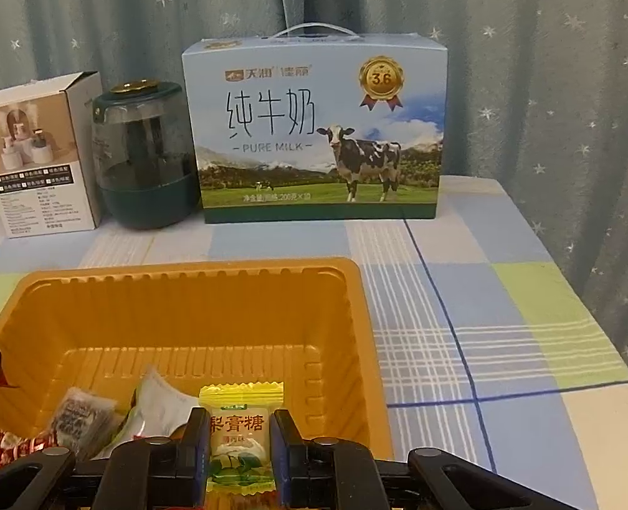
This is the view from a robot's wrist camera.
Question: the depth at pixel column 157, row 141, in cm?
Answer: About 48 cm from the camera.

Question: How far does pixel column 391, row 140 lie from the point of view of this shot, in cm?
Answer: Somewhere near 50 cm.

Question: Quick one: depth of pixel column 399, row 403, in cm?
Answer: About 32 cm from the camera.

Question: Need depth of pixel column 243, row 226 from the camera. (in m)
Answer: The camera is 0.53 m from pixel column 243, row 226.

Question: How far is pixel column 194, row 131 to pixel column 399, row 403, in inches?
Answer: About 14 in, straight-line.

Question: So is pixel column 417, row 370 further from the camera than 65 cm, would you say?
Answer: No.

